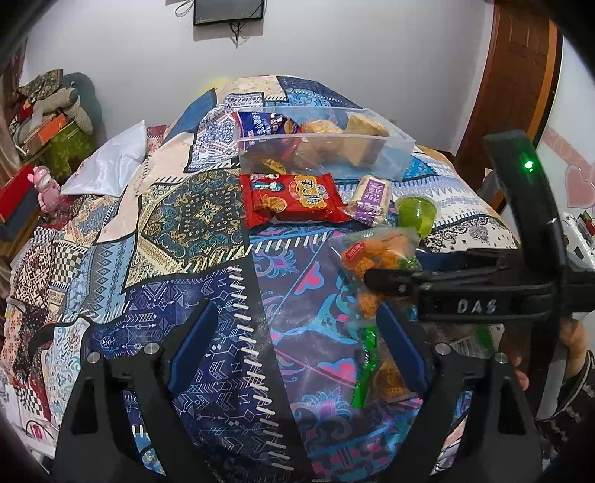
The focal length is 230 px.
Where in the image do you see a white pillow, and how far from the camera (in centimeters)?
(111,164), 60.2 centimeters

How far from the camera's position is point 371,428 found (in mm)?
117

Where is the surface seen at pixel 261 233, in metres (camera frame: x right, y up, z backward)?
(-0.039, 0.008, -0.243)

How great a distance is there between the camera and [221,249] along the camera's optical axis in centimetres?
23.1

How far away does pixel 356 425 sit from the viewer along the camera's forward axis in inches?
4.71

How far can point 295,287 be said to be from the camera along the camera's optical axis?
0.200 meters

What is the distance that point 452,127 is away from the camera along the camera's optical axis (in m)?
1.622

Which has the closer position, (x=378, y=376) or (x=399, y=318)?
(x=399, y=318)

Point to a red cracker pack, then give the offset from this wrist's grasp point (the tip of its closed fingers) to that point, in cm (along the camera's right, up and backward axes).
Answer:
[294, 200], offset (-0.4, 7.8, -11.8)

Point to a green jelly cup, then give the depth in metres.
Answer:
(416, 215), 0.233 metres

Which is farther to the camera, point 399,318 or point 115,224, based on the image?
point 115,224

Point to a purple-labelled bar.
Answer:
(370, 199)

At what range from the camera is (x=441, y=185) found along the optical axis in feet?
1.096

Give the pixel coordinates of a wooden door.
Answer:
[521, 74]

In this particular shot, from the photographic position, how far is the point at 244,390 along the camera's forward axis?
144 mm

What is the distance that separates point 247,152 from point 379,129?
0.190m

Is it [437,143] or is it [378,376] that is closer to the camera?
[378,376]

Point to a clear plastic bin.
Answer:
(327, 154)

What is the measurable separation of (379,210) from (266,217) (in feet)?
0.392

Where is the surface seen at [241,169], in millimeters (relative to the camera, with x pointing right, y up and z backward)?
(-74, 93, -282)

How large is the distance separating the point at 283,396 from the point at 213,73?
153.8 centimetres

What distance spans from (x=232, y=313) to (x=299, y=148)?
0.209 metres

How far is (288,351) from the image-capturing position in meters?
0.163
